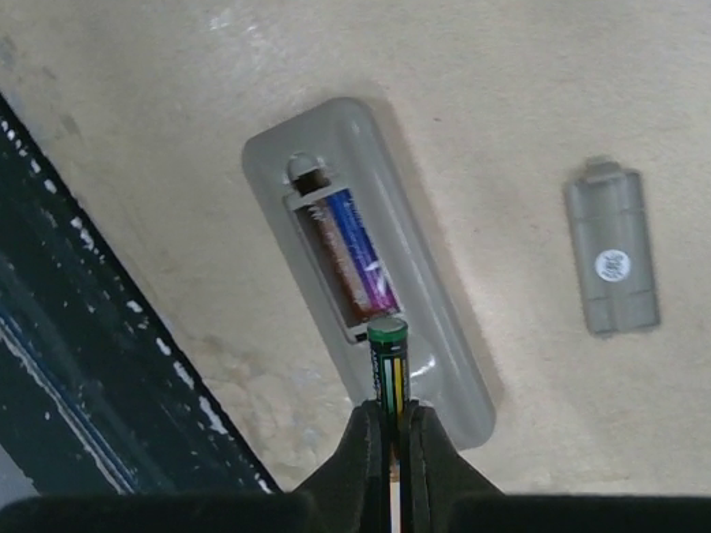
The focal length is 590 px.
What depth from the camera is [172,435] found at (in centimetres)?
26.9

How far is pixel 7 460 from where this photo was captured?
0.971ft

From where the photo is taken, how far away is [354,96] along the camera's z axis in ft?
0.68

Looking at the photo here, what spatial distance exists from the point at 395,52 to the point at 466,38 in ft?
0.08

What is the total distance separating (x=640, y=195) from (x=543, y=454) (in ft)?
0.35

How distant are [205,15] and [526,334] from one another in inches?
6.28

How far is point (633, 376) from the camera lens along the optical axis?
20.4 cm

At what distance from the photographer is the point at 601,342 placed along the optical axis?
0.20m

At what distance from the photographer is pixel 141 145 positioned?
23.5 centimetres

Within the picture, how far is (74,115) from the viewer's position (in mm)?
240

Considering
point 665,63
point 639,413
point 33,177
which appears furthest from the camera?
point 33,177

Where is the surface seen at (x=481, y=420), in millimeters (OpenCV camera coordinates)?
(45, 55, 208)

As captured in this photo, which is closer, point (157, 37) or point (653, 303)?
point (653, 303)

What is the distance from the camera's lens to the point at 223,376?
256 millimetres

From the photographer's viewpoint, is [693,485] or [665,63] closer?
[665,63]

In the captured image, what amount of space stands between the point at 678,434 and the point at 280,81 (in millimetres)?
192

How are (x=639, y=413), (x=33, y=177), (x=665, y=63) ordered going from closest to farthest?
1. (x=665, y=63)
2. (x=639, y=413)
3. (x=33, y=177)

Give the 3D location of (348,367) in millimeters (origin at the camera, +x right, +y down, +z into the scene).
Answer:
(-2, 36, 212)

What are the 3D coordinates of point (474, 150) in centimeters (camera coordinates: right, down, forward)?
(4.0, -3.9, 19.9)

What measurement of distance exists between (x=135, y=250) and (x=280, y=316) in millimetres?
66

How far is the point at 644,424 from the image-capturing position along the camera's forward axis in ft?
0.68

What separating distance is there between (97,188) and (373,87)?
121mm

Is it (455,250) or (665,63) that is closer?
(665,63)
